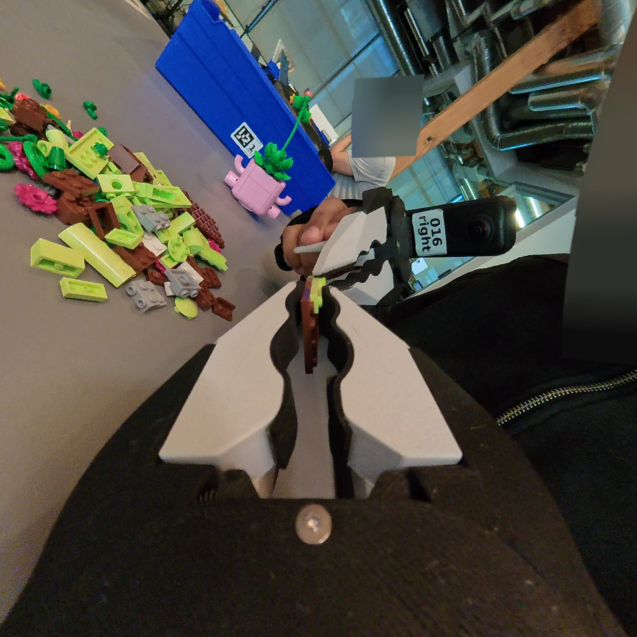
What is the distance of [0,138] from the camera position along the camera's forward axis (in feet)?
0.462

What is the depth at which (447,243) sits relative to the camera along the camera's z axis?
0.864 feet

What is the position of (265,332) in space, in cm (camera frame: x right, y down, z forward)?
(-1.7, 0.4, 10.0)

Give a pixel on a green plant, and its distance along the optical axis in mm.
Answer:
[274, 162], 349 mm

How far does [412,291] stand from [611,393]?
4.239m

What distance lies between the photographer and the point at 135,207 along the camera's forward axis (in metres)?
0.172

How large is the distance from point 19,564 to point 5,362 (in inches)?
2.32

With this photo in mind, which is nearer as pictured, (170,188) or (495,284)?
(170,188)

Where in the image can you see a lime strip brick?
[317, 287]

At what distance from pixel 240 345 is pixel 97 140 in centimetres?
18.2

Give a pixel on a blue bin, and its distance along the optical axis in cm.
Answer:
[230,90], 41.1 cm

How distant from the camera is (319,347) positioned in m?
0.337

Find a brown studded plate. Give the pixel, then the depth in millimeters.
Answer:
[310,340], 127 millimeters

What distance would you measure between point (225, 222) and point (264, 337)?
24.9 cm

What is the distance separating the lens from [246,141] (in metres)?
0.455

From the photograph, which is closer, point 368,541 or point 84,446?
point 368,541

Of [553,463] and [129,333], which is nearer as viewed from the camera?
[129,333]

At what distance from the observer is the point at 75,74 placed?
228 millimetres

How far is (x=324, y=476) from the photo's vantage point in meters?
0.213

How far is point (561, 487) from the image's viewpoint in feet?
0.566

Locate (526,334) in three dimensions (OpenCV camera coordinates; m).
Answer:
(0.182, 0.013, 0.267)
